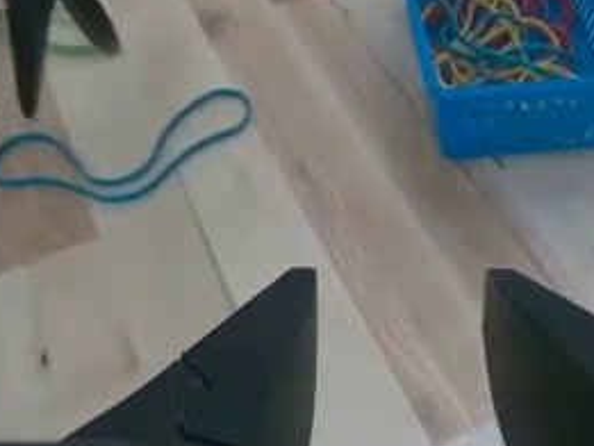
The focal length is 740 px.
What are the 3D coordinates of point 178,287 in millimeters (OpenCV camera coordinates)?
(-49, 27, 316)

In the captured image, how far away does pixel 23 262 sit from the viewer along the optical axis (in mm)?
330

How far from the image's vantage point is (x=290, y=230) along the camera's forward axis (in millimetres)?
329

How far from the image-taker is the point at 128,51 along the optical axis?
0.41m

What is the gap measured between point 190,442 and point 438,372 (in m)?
0.24

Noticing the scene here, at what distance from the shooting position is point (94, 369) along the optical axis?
297 millimetres

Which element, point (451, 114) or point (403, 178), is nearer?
point (451, 114)

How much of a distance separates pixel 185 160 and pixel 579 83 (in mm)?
182

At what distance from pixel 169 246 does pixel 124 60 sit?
0.428ft

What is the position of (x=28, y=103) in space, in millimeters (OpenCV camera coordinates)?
(-115, -52, 321)

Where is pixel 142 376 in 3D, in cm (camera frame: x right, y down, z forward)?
(-5.9, 5.9, 29.4)

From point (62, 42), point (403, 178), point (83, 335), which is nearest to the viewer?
point (83, 335)

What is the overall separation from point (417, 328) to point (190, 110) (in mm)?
164

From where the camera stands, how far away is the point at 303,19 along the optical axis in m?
0.41

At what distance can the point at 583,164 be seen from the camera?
0.34 metres

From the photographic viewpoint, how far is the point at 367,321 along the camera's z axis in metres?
0.30

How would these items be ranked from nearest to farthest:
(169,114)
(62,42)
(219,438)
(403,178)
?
(219,438)
(403,178)
(169,114)
(62,42)

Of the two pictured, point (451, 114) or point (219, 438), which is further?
point (451, 114)

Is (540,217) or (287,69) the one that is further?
(287,69)

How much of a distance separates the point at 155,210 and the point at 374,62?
0.462 ft

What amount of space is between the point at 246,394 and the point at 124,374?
238 millimetres

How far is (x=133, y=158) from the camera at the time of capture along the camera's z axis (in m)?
0.36

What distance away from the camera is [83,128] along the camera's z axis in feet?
1.23
